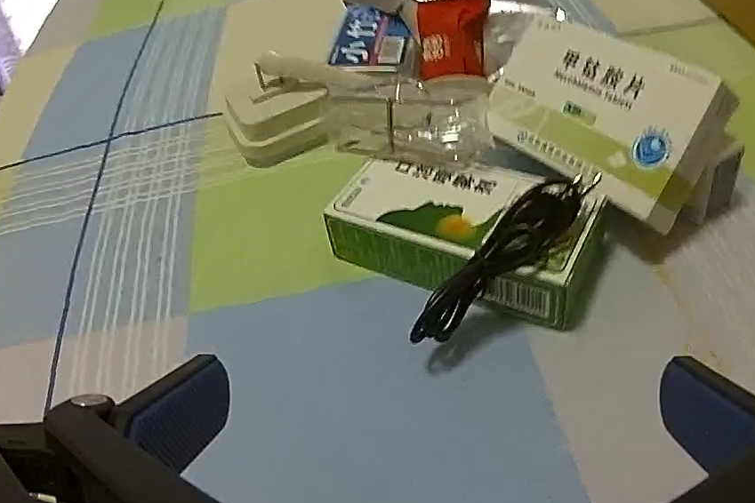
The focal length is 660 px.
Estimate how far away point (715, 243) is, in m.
0.30
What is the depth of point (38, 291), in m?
0.31
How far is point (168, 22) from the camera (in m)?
0.53
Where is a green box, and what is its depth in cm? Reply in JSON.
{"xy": [461, 247], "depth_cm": 26.9}
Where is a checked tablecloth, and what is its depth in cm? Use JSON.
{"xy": [301, 434], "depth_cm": 24.5}
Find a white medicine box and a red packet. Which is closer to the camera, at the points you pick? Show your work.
White medicine box: at (613, 118), depth ≈ 29.5 cm
Red packet: at (453, 38), depth ≈ 38.1 cm
Depths: 29.5 < 38.1
Closer: white medicine box
